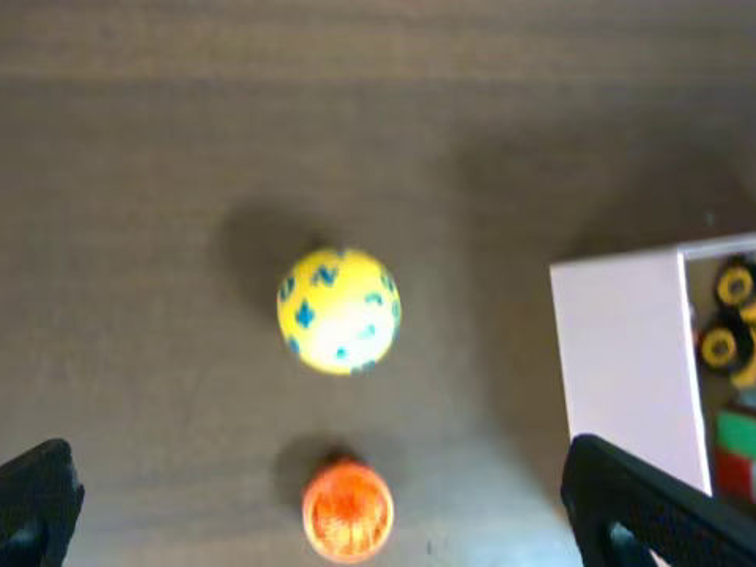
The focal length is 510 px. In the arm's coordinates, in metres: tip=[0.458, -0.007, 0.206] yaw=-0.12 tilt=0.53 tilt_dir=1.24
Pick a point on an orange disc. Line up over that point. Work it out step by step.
Orange disc: pixel (347, 496)
Where the gripper would land: (282, 361)
Error right in the picture: about 0.036 m
Error up in the picture: about -0.074 m
Picture right, in the arm's axes = (cos(yaw), sin(yaw)) = (cos(-0.12), sin(-0.12)) = (0.993, -0.120)
Picture up, in the arm's axes = (-sin(yaw), cos(yaw)) = (0.120, 0.993)
Move = error right * picture right + error up * picture up = 0.036 * (0.993, -0.120) + (-0.074) * (0.120, 0.993) = (0.027, -0.078) m
Goal = tip + move = (0.458, -0.007) + (0.027, -0.078) = (0.485, -0.085) m
Length of the move = sqrt(0.027^2 + (-0.078)^2) = 0.083 m
Lined up to begin with (within 0.02 m)? 0.083 >= 0.02, so no
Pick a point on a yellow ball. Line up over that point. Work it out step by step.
Yellow ball: pixel (336, 301)
Where the gripper would land: (282, 361)
Error right in the picture: about 0.023 m
Error up in the picture: about 0.035 m
Picture right, in the arm's axes = (cos(yaw), sin(yaw)) = (cos(-0.12), sin(-0.12)) = (0.993, -0.120)
Picture up, in the arm's axes = (-sin(yaw), cos(yaw)) = (0.120, 0.993)
Move = error right * picture right + error up * picture up = 0.023 * (0.993, -0.120) + 0.035 * (0.120, 0.993) = (0.027, 0.032) m
Goal = tip + move = (0.458, -0.007) + (0.027, 0.032) = (0.485, 0.025) m
Length of the move = sqrt(0.027^2 + 0.032^2) = 0.042 m
Lined up to begin with (within 0.02 m)? 0.042 >= 0.02, so no
